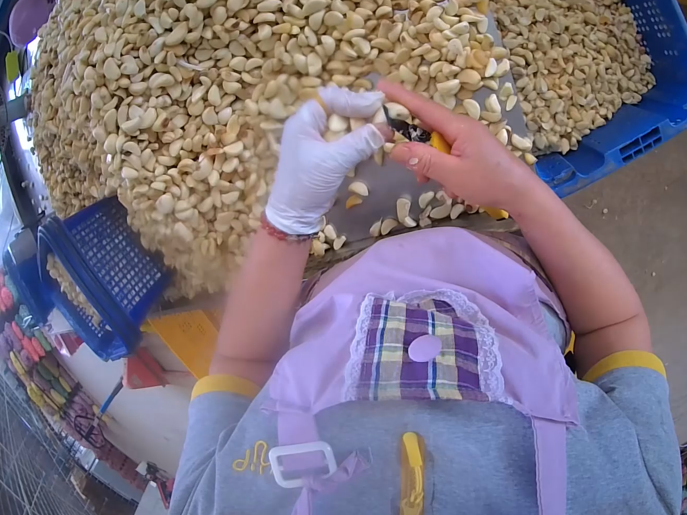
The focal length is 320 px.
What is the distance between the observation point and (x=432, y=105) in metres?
0.22

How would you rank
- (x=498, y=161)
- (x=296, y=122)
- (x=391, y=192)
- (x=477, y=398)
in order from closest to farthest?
(x=477, y=398) < (x=498, y=161) < (x=296, y=122) < (x=391, y=192)

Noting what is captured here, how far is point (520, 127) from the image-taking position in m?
0.31

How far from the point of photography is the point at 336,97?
0.752ft

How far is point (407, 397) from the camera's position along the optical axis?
0.494 feet

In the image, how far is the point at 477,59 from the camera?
0.27 meters

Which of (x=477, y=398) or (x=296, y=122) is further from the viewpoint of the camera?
(x=296, y=122)

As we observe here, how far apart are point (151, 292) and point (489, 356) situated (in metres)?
0.48

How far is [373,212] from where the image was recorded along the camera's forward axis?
1.408 ft

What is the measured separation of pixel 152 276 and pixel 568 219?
553mm

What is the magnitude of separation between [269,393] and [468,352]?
0.14m

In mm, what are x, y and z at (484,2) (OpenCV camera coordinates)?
(139, -278, 241)

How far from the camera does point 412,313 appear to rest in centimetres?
20.8

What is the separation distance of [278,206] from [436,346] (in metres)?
0.18

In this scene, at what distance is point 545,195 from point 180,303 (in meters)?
0.63

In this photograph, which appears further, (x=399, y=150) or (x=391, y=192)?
(x=391, y=192)

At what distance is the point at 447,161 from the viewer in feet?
0.74

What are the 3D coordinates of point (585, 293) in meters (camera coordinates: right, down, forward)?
(0.224, 0.038, 0.238)

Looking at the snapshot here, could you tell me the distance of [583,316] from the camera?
0.821ft

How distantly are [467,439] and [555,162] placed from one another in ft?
1.46

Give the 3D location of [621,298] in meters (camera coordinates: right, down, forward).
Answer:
(0.266, 0.045, 0.223)

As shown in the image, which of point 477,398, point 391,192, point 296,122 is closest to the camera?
point 477,398
